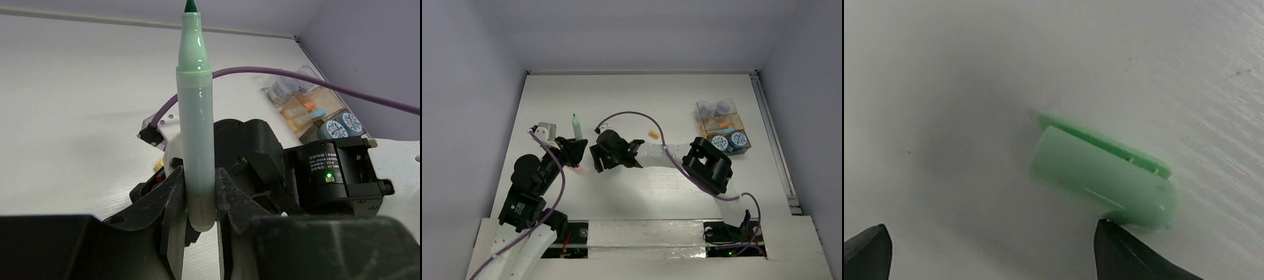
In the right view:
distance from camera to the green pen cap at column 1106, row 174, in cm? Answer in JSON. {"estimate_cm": 14.3}
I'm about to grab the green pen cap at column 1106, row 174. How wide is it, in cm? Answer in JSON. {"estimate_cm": 1.8}
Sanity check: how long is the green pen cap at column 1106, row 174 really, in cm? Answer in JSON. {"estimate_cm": 4.4}
